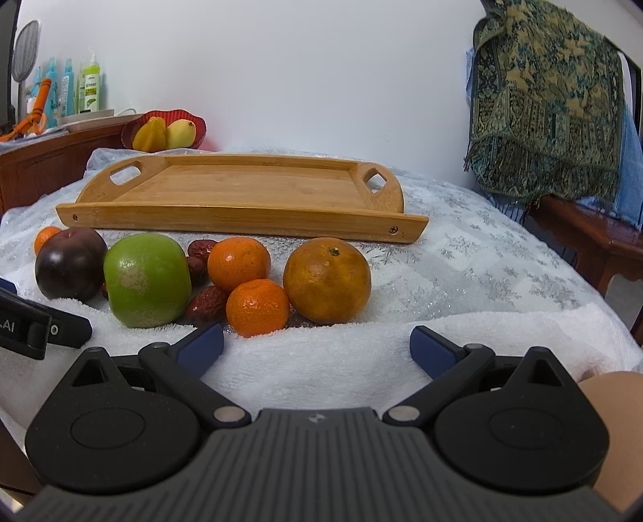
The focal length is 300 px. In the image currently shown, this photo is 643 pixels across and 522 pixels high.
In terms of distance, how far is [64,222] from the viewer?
0.233 metres

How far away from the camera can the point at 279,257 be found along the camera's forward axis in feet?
0.759

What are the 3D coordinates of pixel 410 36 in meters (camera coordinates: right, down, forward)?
(0.239, -0.577, 0.601)

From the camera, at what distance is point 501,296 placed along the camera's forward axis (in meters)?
0.208

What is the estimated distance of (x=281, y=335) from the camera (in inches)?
5.83

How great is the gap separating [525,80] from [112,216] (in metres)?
0.856

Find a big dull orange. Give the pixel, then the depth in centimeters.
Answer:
(328, 281), 15.5 centimeters

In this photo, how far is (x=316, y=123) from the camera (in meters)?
0.730

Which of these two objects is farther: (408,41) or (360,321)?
(408,41)

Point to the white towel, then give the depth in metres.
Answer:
[509,333], 0.133 metres

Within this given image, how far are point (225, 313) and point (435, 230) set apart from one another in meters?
0.230

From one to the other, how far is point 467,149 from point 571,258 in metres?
0.389

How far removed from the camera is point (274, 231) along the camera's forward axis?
25.2 centimetres

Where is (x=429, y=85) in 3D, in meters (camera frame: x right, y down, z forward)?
(0.294, -0.453, 0.660)

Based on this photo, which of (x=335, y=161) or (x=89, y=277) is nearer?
(x=89, y=277)

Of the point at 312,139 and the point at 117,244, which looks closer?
the point at 117,244

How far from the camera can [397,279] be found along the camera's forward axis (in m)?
0.217

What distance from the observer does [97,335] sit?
0.132 m

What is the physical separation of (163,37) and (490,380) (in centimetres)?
99.7

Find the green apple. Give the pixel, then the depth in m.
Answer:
(147, 281), 0.136 m
